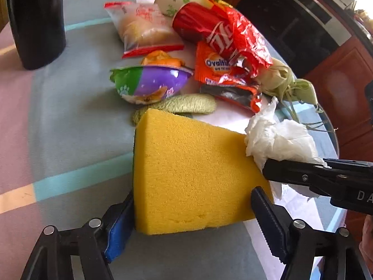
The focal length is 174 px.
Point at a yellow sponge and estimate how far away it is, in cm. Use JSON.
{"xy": [190, 176], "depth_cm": 9.8}
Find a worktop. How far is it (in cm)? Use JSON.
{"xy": [61, 137], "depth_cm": 11.6}
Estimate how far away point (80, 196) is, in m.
0.11
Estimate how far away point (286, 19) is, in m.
0.59
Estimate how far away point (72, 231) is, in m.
0.06
